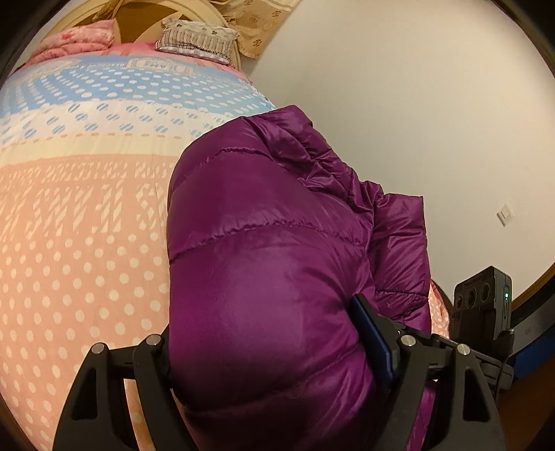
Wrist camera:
> How far away from the viewer does pixel column 446, row 212 sit? Report lengths in centimeters.
~89.3 cm
> Can you tell me which is farther away, pixel column 318, row 317 or pixel column 97, row 195?
pixel column 97, row 195
> Please compute the straight-line distance between pixel column 298, row 156 and pixel column 97, row 195. Report lengths in centimeters.
~21.3 cm
